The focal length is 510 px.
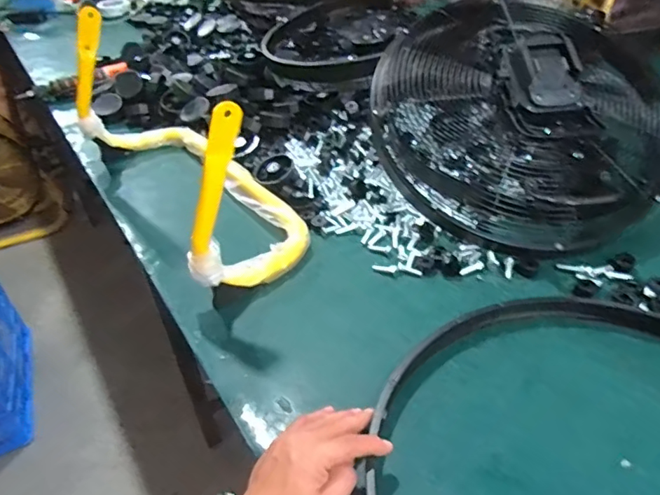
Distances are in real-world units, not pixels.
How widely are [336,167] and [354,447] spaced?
1.777ft

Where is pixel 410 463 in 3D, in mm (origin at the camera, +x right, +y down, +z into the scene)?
(77, 208, 488)

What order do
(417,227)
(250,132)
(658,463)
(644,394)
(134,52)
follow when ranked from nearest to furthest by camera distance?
(658,463) → (644,394) → (417,227) → (250,132) → (134,52)

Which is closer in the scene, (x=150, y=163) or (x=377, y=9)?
(x=150, y=163)

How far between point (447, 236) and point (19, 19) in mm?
1991

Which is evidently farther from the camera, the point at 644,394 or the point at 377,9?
the point at 377,9

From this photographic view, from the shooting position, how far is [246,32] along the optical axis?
159.3 cm

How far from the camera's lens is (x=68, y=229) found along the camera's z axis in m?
2.30

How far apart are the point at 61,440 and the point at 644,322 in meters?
1.47

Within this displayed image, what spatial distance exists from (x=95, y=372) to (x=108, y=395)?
0.295 feet

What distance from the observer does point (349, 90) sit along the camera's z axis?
1010 mm

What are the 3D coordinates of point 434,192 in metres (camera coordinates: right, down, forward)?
(0.166, -0.087, 0.825)

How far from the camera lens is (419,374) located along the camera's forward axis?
1.876 ft

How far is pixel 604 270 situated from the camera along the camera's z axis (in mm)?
683

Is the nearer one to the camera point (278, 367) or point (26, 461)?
point (278, 367)

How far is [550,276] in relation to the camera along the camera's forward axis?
26.91 inches

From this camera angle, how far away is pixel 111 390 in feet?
5.20

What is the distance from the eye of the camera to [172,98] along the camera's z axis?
1.13 metres

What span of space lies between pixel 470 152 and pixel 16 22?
189.5cm

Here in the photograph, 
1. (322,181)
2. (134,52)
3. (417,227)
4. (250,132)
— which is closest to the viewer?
(417,227)

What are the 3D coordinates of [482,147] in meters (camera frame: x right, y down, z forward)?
(0.260, -0.171, 0.882)

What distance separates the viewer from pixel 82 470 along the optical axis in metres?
1.34

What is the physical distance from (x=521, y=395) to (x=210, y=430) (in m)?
1.06
